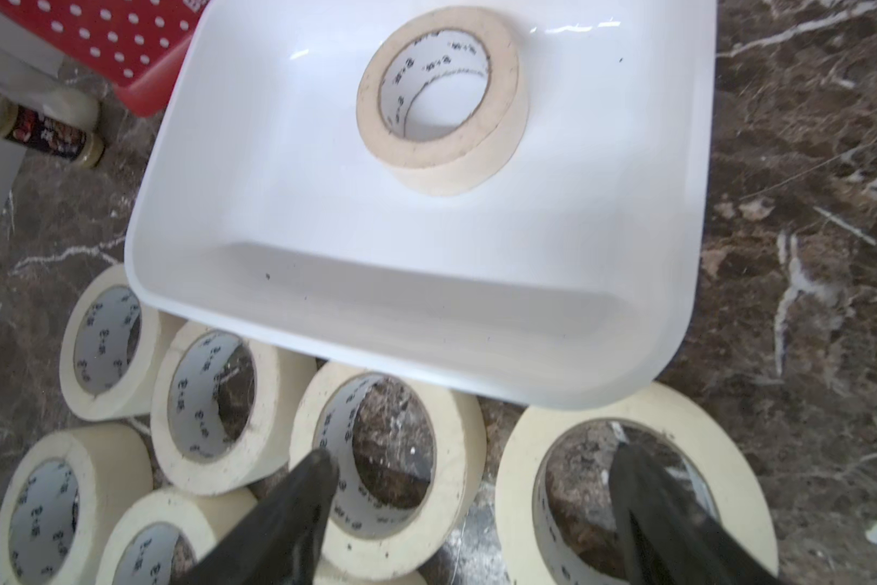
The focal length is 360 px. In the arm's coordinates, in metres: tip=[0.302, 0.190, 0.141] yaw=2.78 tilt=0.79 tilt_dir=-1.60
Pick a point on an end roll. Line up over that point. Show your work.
End roll: pixel (525, 476)
Going straight down, the gripper lands at: (534, 419)
Error right in the picture ≈ -0.006 m
Error up in the picture ≈ -0.025 m
Picture right, in the arm's axes = (cos(yaw), sin(yaw)) = (cos(2.78), sin(2.78)) = (-0.935, 0.354)
Picture up, in the arm's axes = (-sin(yaw), cos(yaw)) = (-0.354, -0.935)
Move = error right · picture right + error up · picture up = -0.006 · (-0.935, 0.354) + (-0.025) · (-0.354, -0.935) = (0.014, 0.021) m
Goal = tip + move = (0.302, 0.190) + (0.014, 0.021) = (0.316, 0.211) m
Length of the move = √(0.014² + 0.021²) = 0.025 m
Lined up to begin with (within 0.02 m)? 0.025 ≥ 0.02, so no
